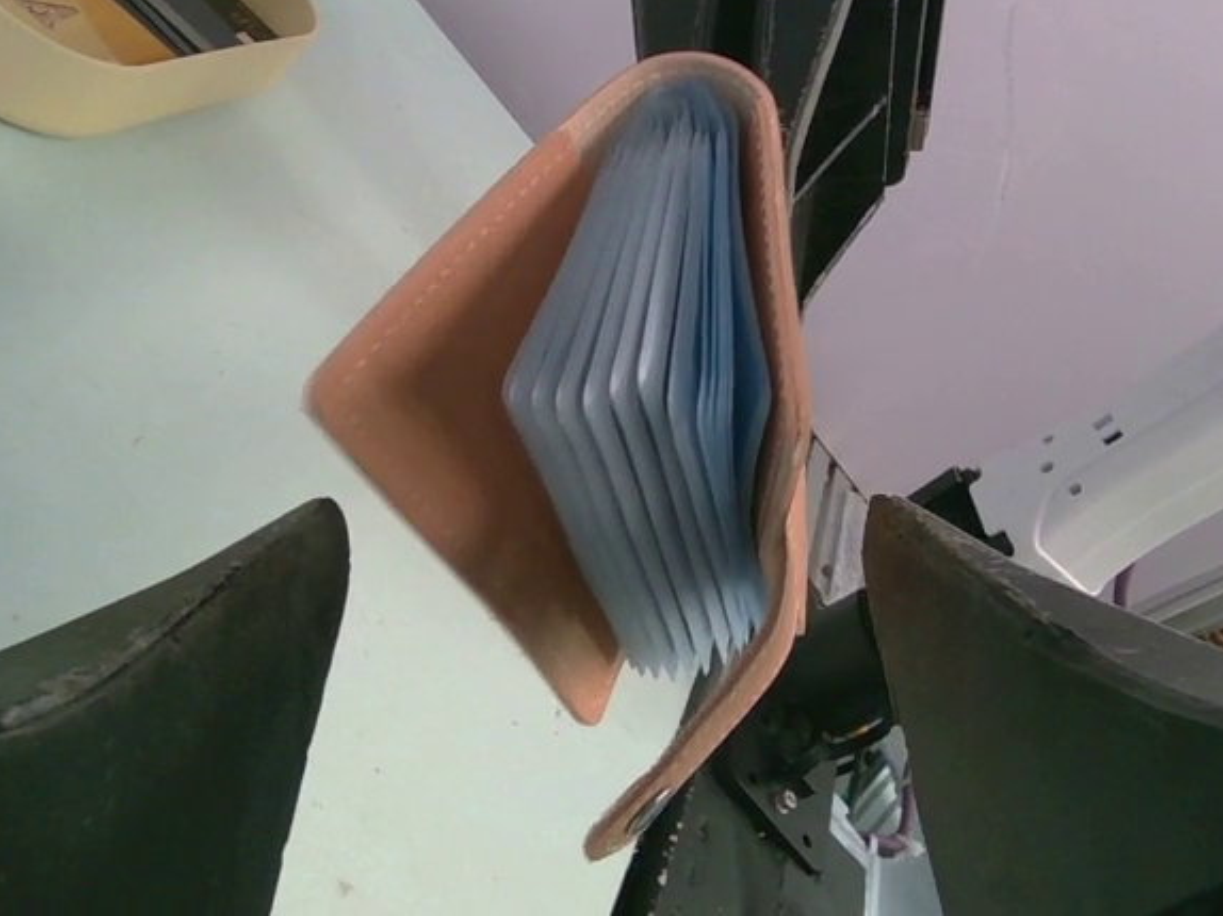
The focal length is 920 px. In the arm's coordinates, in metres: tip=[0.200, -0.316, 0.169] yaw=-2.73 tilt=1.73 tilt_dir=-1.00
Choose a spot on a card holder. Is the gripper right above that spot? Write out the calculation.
Card holder: at (412, 382)
Where the gripper would land: (573, 540)
Error right in the picture ≈ -0.039 m
Error up in the picture ≈ -0.002 m
Picture right, in the arm's axes = (cos(yaw), sin(yaw)) = (cos(-2.73), sin(-2.73)) = (-0.916, -0.400)
Picture up, in the arm's axes = (-sin(yaw), cos(yaw)) = (0.400, -0.916)
Move = error right * picture right + error up * picture up = -0.039 * (-0.916, -0.400) + (-0.002) * (0.400, -0.916) = (0.035, 0.017) m
New position = tip + move = (0.200, -0.316) + (0.035, 0.017) = (0.235, -0.299) m
Distance to move = sqrt(0.035^2 + 0.017^2) = 0.039 m
Lined up (within 0.02 m)? 0.039 >= 0.02, so no
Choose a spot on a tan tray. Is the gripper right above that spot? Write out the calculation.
Tan tray: at (54, 90)
Where the gripper would land: (573, 540)
Error right in the picture ≈ -0.135 m
Error up in the picture ≈ 0.204 m
Picture right, in the arm's axes = (cos(yaw), sin(yaw)) = (cos(-2.73), sin(-2.73)) = (-0.916, -0.400)
Picture up, in the arm's axes = (-sin(yaw), cos(yaw)) = (0.400, -0.916)
Move = error right * picture right + error up * picture up = -0.135 * (-0.916, -0.400) + 0.204 * (0.400, -0.916) = (0.205, -0.133) m
New position = tip + move = (0.200, -0.316) + (0.205, -0.133) = (0.405, -0.449) m
Distance to move = sqrt(0.205^2 + (-0.133)^2) = 0.244 m
Lined up (within 0.02 m)? 0.244 >= 0.02, so no
